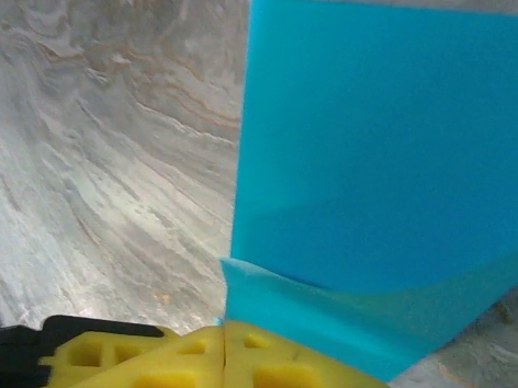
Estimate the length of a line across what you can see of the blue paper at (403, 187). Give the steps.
Real size ≈ 8.0 cm
Edge pixels: (388, 375), (419, 8)
Size in the image = √((419 - 388)² + (375 - 8)²) = 368 px
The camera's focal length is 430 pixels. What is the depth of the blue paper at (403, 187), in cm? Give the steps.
Depth = focal length · real size / size in the image = 430 · 8.0 / 368 = 9.3 cm
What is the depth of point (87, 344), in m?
0.13
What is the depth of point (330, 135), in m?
0.10
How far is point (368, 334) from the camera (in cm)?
9.9
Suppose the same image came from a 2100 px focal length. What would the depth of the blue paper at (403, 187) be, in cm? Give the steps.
Depth = focal length · real size / size in the image = 2100 · 8.0 / 368 = 45.7 cm
